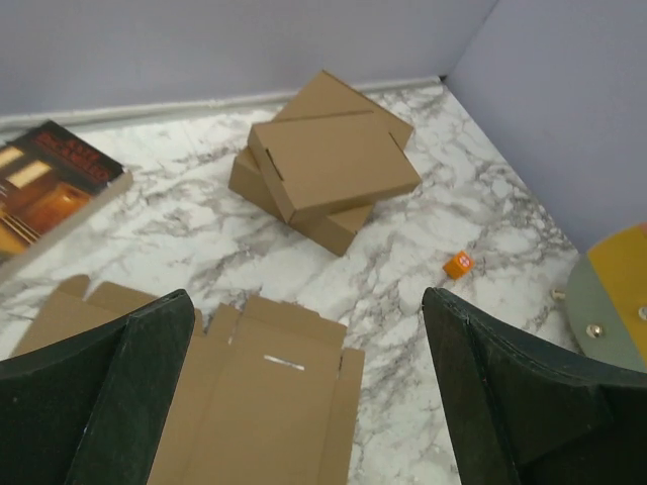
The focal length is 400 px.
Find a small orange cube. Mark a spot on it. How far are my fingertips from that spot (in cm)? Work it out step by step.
Where the fingertips would meet: pixel (308, 297), depth ~ 14.9 cm
Small orange cube: pixel (461, 263), depth ~ 58.3 cm
Forward = object depth - fingertip depth = 58.3 - 14.9 = 43.4 cm
Right of the fingertips ~ 20.5 cm
Down from the fingertips ~ 0.4 cm
Straight-line distance = sqrt(forward**2 + right**2 + down**2) = sqrt(43.4**2 + 20.5**2 + 0.4**2) = 48.0 cm
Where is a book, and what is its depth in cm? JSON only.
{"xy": [57, 179], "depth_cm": 45.0}
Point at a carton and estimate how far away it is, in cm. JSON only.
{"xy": [264, 409], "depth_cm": 42.2}
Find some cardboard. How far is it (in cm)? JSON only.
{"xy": [325, 166], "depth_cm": 49.5}
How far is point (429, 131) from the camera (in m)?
0.767
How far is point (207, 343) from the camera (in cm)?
43.5
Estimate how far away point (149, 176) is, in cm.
51.3
